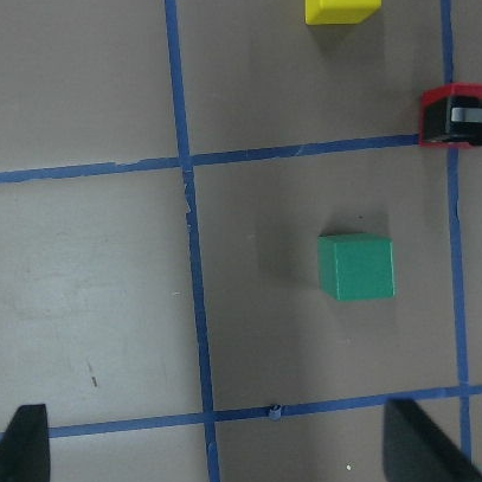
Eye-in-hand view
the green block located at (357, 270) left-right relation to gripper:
right
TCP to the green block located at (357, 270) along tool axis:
0.291 m
